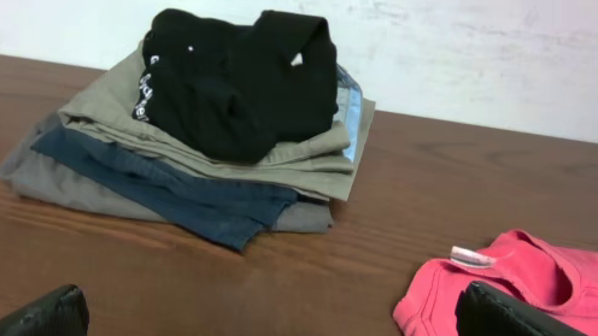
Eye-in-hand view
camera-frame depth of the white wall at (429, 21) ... 53.8 centimetres
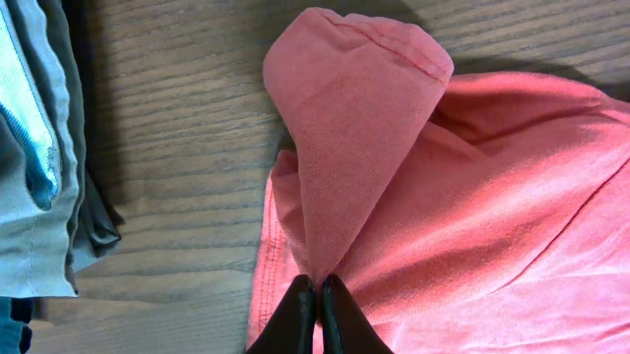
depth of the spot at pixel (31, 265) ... 14.5 centimetres
